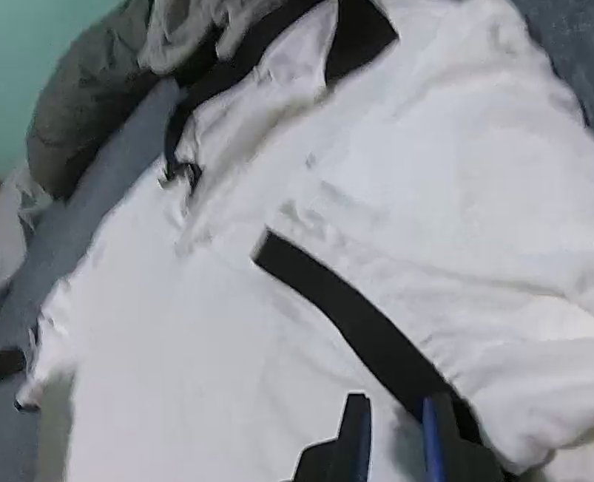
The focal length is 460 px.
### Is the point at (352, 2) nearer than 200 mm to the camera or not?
No.

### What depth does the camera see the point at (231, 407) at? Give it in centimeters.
18.2

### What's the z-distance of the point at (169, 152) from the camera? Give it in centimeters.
40.7

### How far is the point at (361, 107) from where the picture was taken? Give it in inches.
9.3

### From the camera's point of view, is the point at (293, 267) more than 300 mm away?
No.

